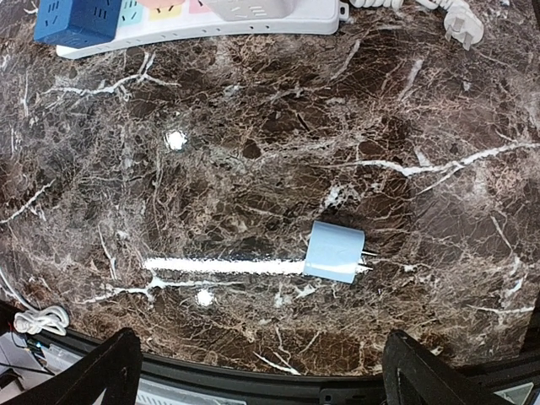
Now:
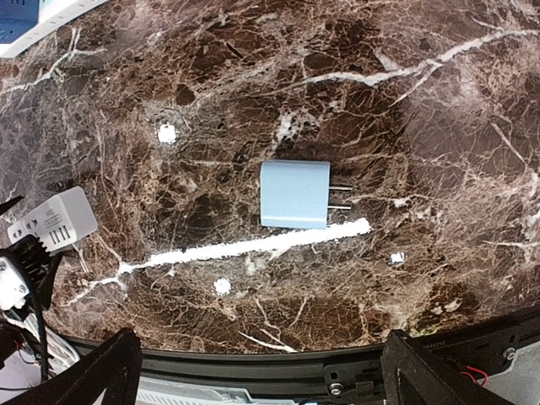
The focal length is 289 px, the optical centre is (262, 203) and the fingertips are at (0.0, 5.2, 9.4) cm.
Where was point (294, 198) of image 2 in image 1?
[333, 257]
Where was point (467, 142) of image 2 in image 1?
[469, 228]
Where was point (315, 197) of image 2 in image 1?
[349, 258]
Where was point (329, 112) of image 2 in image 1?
[370, 191]
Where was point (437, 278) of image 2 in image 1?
[426, 328]
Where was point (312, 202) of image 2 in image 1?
[346, 261]
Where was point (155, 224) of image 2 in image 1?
[199, 252]
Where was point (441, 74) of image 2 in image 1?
[461, 174]
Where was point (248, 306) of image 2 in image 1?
[268, 332]
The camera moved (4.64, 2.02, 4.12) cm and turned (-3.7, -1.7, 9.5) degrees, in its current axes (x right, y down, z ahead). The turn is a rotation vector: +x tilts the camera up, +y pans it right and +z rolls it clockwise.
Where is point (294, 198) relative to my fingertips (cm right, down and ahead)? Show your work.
Same point in image 1: (333, 257)
Lens distortion: small
Corrected for the turn = (333, 257) rotated by (3.7, 1.7, -9.5) degrees = (348, 225)
Shift in x = 348 - 294 = 54 px
Pixels from centre = 348 - 262 = 86 px
Depth = (focal length × move right - pixels from centre × move ahead) / shift = (289 × 4.64 - 86 × 4.12) / 54 = (1340.96 - 354.32) / 54 = 986.64 / 54 = 18.3 cm
Right of the camera = (x - centre x) × depth / focal length = (294 - 262) × 18.3 / 289 = 2.0 cm
Down from the camera = (y - centre y) × depth / focal length = (198 - 203) × 18.3 / 289 = -0.3 cm
From the fingertips = (right, down, depth) - fingertips = (2.0, -0.3, 18.3) - (0.0, 5.2, 9.4) = (2.0, -5.5, 8.9) cm
Between the fingers? no
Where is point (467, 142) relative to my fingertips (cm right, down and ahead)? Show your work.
Same point in image 1: (469, 228)
Lens distortion: too large to triangulate
Depth ≈ 16.0 cm
Right of the camera ≈ 14.0 cm
Down from the camera ≈ -4.1 cm
From the fingertips = (right, down, depth) - fingertips = (14.0, -4.1, 16.0) - (0.0, 5.2, 9.4) = (14.0, -9.3, 6.6) cm
Between the fingers? no
